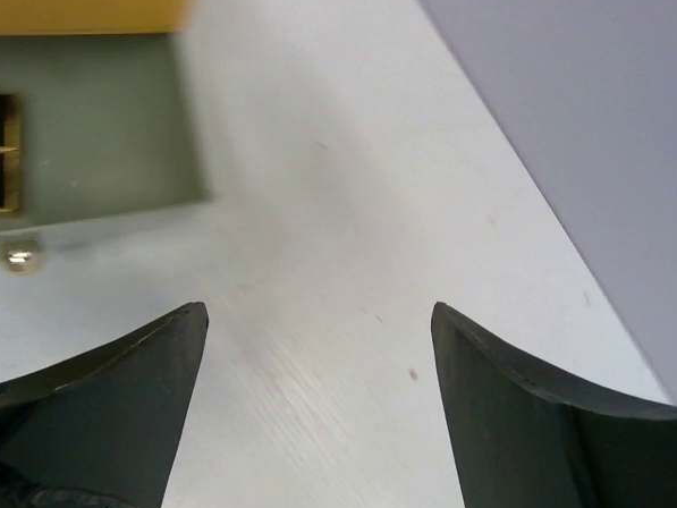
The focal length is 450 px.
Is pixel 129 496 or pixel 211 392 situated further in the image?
pixel 211 392

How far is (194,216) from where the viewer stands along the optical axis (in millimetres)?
340

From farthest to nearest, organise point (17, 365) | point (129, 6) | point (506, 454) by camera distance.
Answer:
point (17, 365) > point (129, 6) > point (506, 454)

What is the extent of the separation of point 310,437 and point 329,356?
6.3 cm

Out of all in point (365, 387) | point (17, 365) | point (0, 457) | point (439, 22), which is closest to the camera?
point (0, 457)

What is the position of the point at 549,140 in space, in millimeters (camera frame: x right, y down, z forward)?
(188, -102, 398)

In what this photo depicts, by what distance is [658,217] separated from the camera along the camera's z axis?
36.1 centimetres

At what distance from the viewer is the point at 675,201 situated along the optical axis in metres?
0.343

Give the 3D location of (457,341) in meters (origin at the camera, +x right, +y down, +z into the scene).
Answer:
(0.033, 0.025, 0.123)

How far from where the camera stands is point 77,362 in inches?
3.68

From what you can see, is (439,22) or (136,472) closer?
(136,472)

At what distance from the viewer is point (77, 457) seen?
0.077 m

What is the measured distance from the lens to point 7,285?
29.8 centimetres

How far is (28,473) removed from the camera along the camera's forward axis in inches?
2.57

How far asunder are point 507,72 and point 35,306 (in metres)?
0.415

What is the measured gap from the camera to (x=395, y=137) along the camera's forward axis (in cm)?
39.9

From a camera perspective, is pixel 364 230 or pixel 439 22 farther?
pixel 439 22

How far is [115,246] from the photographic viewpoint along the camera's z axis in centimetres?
32.1

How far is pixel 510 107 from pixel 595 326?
0.752 ft

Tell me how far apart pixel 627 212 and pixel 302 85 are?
300 mm

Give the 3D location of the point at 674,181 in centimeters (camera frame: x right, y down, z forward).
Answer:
(25.4, -5.4, 33.4)

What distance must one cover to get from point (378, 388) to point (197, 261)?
0.578 feet

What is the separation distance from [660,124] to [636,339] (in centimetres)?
23.6
